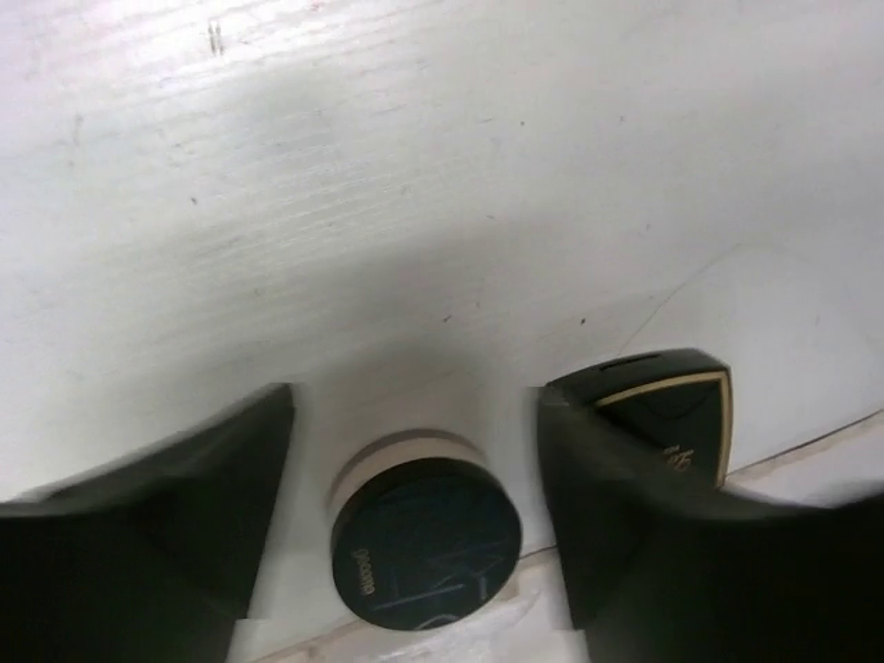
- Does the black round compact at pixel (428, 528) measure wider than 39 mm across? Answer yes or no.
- yes
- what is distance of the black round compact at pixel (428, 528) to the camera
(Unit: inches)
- Estimated at 6.5 in.
